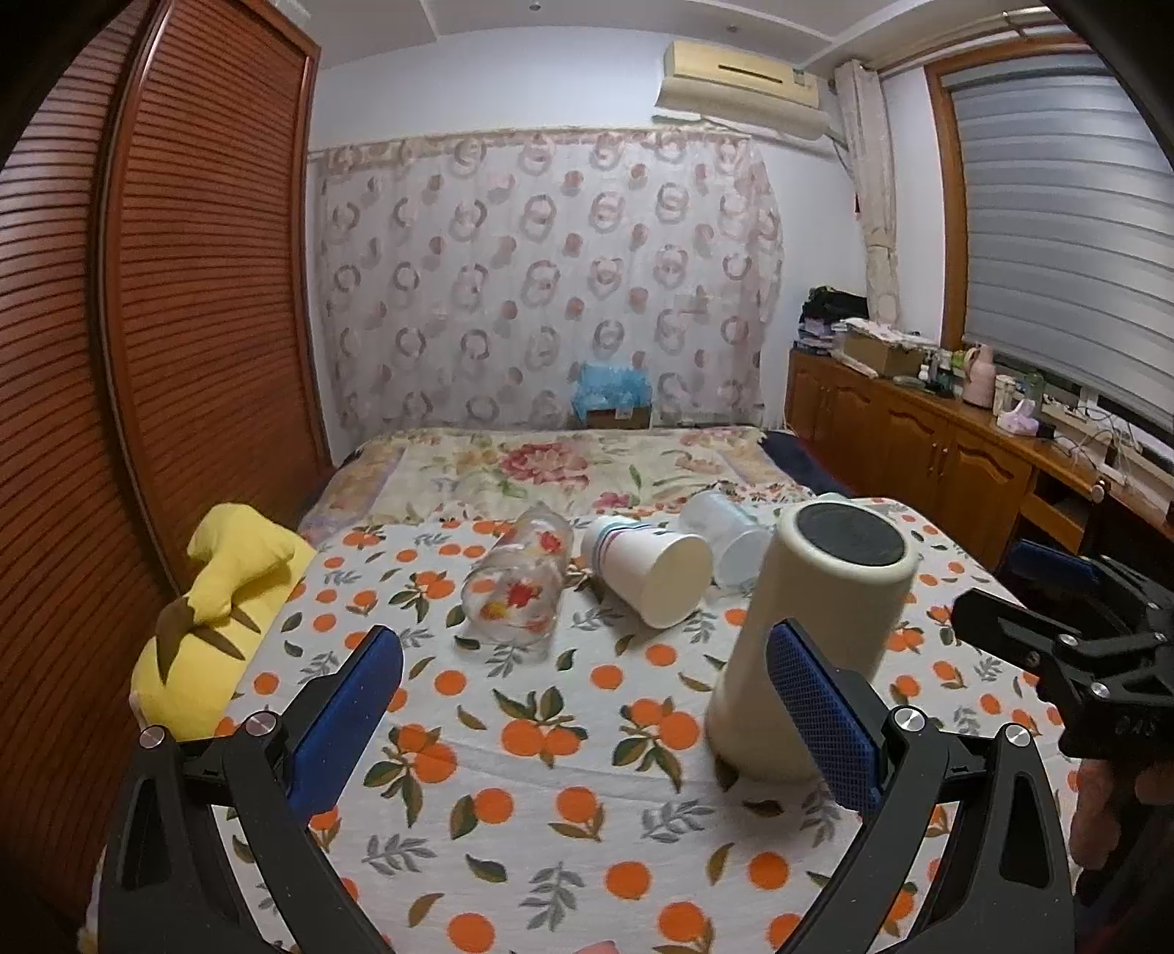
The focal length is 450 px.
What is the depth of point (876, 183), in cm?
147.0
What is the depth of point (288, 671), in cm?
25.3
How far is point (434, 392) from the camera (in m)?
2.11
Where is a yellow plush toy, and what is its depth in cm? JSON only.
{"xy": [271, 558], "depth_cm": 48.2}
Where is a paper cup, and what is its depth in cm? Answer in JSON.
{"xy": [662, 571], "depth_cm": 29.0}
